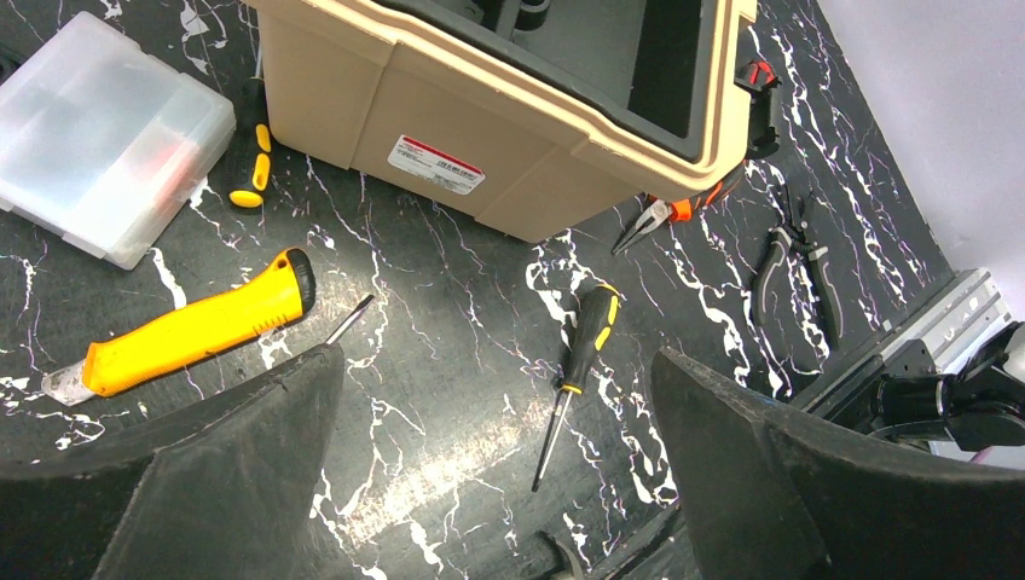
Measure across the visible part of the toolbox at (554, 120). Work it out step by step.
True size ≈ 26.3 cm
Opposite edges: (270, 120), (747, 120)
Size in the image = 747 - 270 = 477 px
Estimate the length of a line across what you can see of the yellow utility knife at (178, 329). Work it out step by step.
True size ≈ 2.9 cm
Opposite edges: (170, 312), (193, 361)
Size in the image = √((193 - 170)² + (361 - 312)²) = 54 px
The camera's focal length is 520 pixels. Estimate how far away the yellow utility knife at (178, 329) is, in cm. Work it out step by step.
Distance = focal length · true size / size in the image = 520 · 2.9 / 54 = 27.9 cm
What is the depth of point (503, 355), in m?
0.374
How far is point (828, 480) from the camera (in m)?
0.070
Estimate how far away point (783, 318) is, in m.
0.497
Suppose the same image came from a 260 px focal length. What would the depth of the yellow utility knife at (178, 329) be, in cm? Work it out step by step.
Distance = focal length · true size / size in the image = 260 · 2.9 / 54 = 14.0 cm
